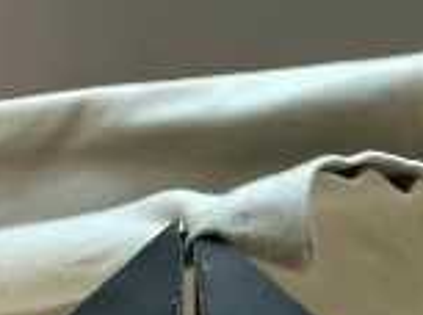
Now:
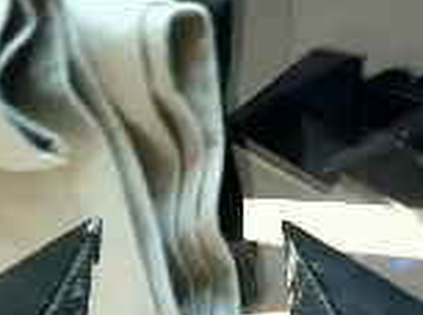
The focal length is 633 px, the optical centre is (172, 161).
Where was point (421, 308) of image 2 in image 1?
on the gripper
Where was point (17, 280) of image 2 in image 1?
on the gripper
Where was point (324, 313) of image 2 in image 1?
on the gripper
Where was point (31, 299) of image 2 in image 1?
on the gripper
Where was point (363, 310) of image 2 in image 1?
on the gripper
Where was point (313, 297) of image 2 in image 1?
on the gripper
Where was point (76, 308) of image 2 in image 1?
on the gripper
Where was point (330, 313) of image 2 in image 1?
on the gripper
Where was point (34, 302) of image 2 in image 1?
on the gripper
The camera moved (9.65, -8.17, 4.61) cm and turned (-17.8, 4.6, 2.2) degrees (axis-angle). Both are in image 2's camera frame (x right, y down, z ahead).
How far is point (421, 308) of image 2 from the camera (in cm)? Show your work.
Match in image 1: it moves with the camera, so can't triangulate
Depth ≈ 11.4 cm
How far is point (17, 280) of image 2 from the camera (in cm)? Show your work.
Match in image 1: it moves with the camera, so can't triangulate
Depth ≈ 12.6 cm
